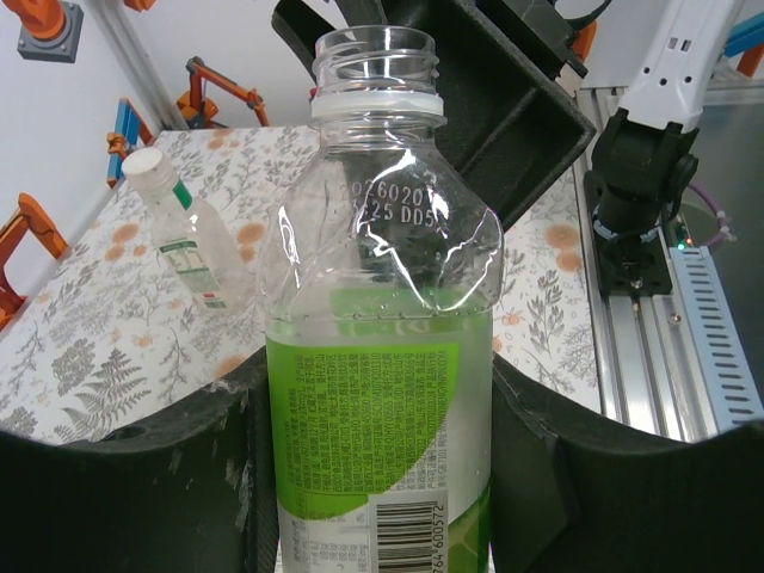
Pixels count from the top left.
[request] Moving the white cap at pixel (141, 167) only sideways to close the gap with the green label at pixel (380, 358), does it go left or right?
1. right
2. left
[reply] 1
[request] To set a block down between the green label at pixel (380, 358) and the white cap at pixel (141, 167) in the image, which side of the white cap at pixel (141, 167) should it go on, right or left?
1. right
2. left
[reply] 1
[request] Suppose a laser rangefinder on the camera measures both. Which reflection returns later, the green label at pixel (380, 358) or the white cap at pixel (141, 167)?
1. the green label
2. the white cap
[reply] 2
